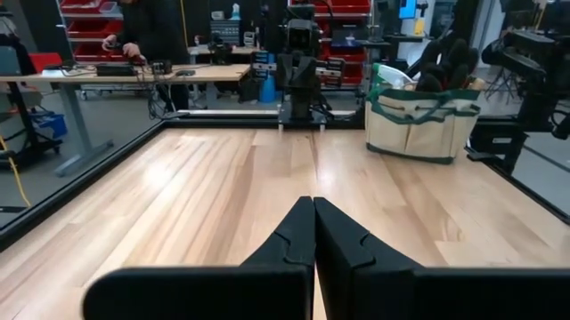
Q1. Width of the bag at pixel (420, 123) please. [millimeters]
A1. 132 mm

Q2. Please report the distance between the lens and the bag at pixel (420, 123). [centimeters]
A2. 52.1 cm

